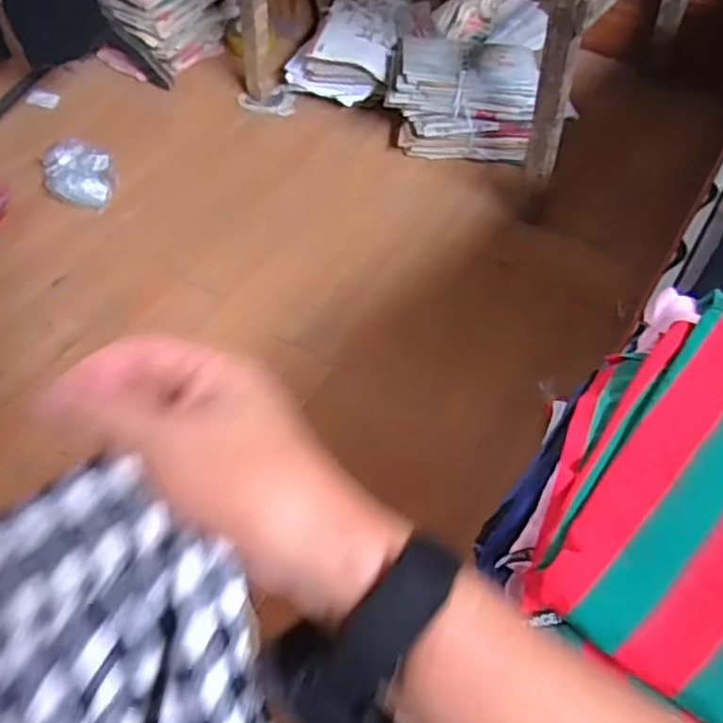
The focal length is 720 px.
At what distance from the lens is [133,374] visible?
1.032 ft

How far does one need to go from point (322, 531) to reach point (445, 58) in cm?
155.9

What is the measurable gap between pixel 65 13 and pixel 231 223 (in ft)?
1.857

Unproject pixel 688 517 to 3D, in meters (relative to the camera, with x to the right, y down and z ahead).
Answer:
(0.215, 0.102, 0.473)

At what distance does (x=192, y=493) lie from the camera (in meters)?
0.280

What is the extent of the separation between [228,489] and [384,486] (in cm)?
99.6

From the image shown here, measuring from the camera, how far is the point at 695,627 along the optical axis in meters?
0.439

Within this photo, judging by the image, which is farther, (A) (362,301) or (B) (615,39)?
(B) (615,39)

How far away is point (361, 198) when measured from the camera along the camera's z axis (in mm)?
1615

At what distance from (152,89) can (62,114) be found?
0.231 metres

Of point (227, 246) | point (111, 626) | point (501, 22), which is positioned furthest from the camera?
point (501, 22)

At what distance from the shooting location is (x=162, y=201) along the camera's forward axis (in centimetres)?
164.0

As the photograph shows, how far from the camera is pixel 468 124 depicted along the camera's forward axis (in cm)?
162.0

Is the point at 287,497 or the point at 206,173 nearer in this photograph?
the point at 287,497

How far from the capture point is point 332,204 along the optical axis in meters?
1.613

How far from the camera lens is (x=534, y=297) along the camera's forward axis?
52.60 inches

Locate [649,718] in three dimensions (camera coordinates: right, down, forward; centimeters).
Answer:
(9.6, 11.9, 24.0)

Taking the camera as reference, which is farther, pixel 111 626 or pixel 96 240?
pixel 96 240

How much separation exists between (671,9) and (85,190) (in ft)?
4.634

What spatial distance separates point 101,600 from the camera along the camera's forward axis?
284mm

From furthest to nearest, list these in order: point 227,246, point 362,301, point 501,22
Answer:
1. point 501,22
2. point 227,246
3. point 362,301

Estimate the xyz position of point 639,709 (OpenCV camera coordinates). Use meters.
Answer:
(0.093, 0.116, 0.241)

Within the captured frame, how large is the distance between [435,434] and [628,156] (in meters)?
1.062
